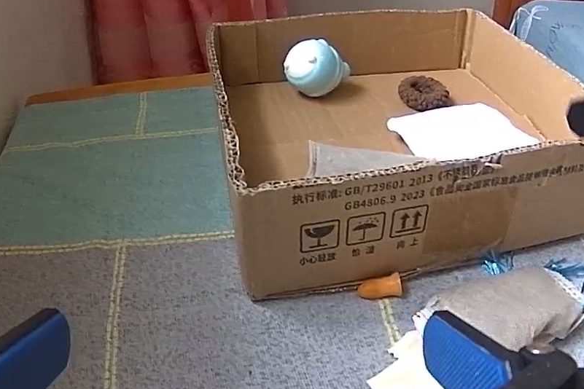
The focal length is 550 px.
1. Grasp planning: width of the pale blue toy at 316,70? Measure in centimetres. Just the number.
4.5
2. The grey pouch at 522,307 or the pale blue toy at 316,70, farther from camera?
pale blue toy
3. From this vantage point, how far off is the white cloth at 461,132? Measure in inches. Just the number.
14.1
